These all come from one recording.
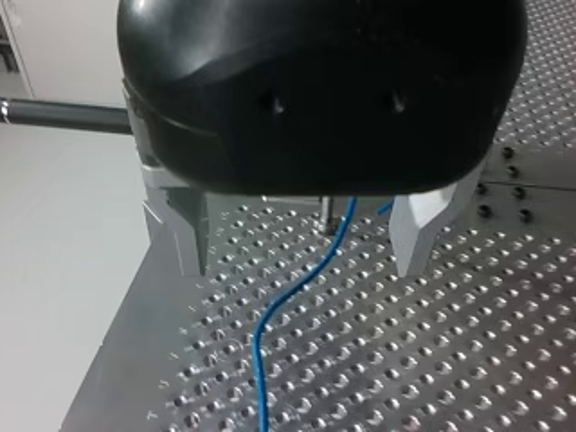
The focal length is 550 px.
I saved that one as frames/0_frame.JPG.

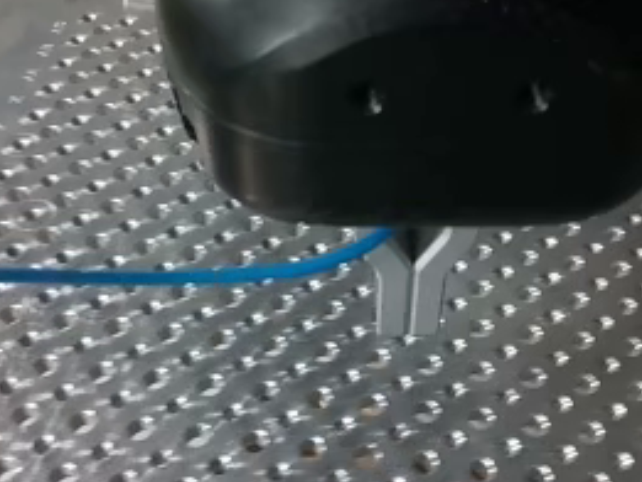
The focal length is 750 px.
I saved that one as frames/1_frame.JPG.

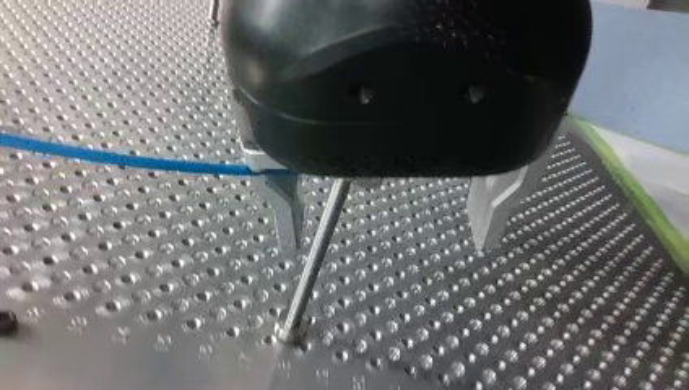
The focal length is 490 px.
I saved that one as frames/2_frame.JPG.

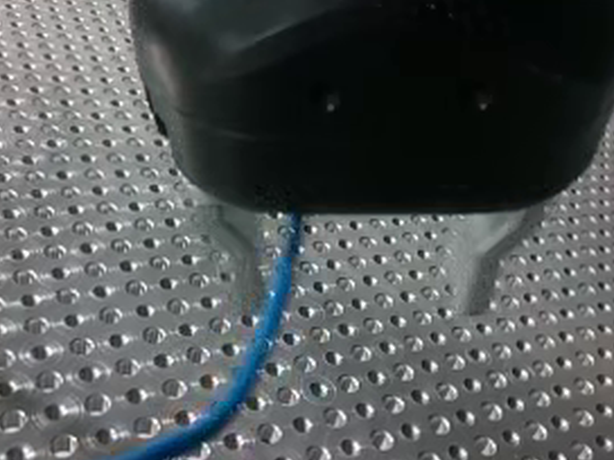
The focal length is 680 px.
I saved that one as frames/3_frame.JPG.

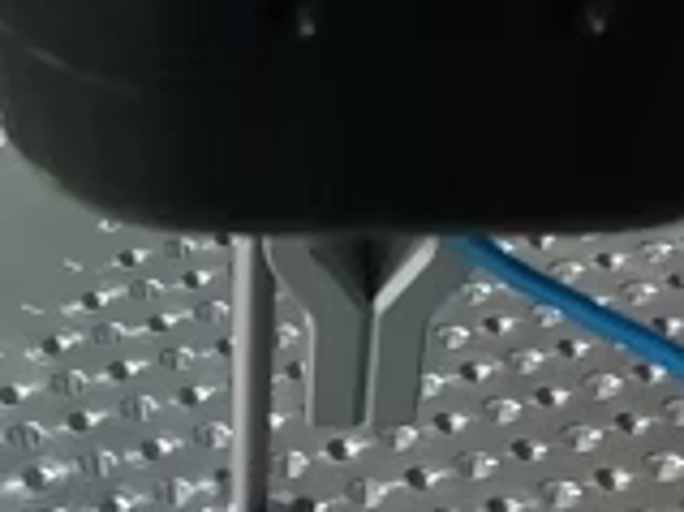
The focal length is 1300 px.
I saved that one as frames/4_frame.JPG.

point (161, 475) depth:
11.8 inches
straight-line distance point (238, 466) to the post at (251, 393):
0.9 inches
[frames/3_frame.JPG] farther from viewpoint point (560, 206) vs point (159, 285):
point (560, 206)
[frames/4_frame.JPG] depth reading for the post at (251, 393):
10.2 inches
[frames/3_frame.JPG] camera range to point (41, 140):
14.2 inches
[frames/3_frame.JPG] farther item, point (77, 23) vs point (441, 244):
point (77, 23)
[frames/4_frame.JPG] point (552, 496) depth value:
12.1 inches
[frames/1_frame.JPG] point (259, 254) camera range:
12.3 inches
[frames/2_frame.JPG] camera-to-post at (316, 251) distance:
9.3 inches
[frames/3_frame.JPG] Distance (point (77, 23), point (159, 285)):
10.4 inches
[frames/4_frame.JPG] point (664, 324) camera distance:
14.0 inches
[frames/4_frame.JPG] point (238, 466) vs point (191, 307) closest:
point (238, 466)
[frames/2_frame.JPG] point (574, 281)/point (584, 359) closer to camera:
point (584, 359)
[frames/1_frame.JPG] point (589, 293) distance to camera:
12.1 inches
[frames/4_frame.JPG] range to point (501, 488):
12.0 inches
